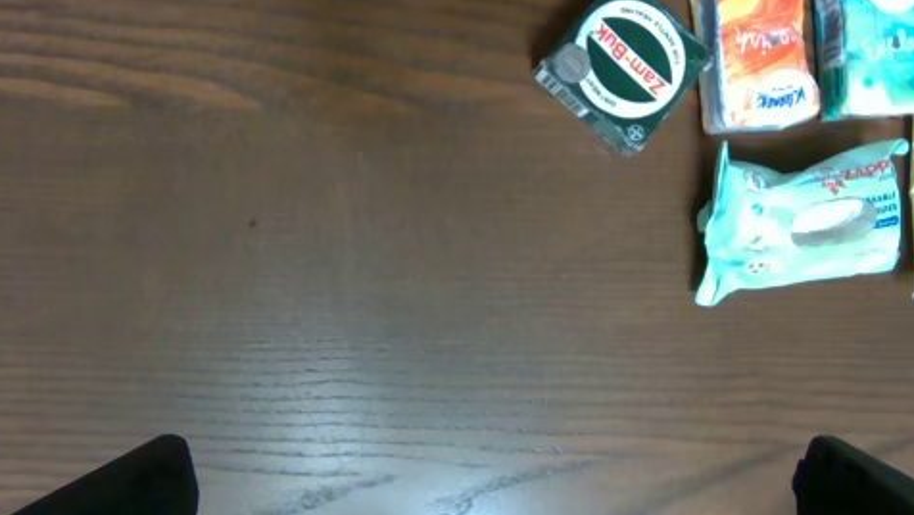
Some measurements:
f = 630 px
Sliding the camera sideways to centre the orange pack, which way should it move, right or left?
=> right
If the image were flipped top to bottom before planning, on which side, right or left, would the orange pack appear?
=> right
